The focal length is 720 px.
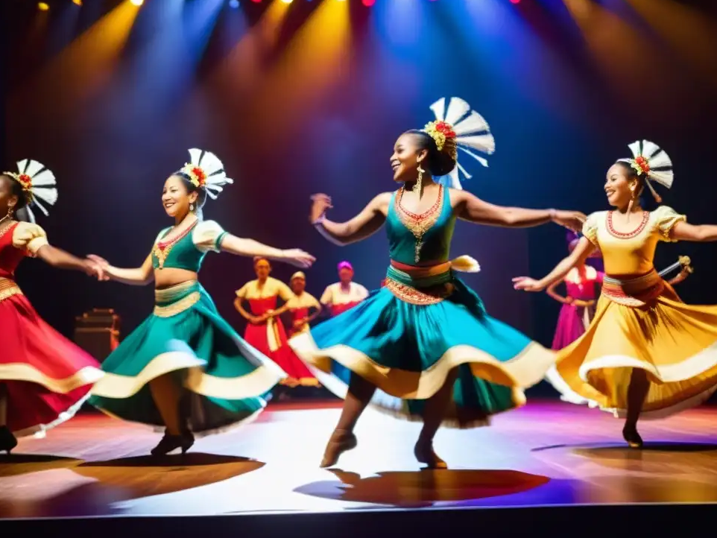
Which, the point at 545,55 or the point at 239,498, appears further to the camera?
the point at 545,55

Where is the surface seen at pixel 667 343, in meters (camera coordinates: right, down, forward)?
(1.69, 0.41, 3.94)

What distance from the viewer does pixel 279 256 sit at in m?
3.41

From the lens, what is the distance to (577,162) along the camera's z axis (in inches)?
347

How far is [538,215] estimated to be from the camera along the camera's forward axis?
321 centimetres

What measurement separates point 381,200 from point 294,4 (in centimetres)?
578

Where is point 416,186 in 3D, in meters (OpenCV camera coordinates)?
(0.27, -0.39, 3.36)

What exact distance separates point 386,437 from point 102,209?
18.3ft

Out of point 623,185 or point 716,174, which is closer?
point 623,185

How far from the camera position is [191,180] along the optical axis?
402 centimetres

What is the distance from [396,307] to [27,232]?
2.20 meters

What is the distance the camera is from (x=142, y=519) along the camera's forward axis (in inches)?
88.5

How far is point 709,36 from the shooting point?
7.96 metres

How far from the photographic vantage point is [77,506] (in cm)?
246

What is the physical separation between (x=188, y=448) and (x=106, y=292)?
546cm

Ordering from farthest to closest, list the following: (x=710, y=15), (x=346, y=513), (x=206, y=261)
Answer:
(x=206, y=261)
(x=710, y=15)
(x=346, y=513)

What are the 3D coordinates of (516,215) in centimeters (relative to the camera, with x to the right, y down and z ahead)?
(72, -24, 325)

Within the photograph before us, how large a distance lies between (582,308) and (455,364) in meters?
5.61

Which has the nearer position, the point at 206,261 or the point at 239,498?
the point at 239,498

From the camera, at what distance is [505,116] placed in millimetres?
8750

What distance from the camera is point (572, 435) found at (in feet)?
15.0

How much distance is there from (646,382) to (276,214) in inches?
240

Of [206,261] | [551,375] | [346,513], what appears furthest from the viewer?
[206,261]
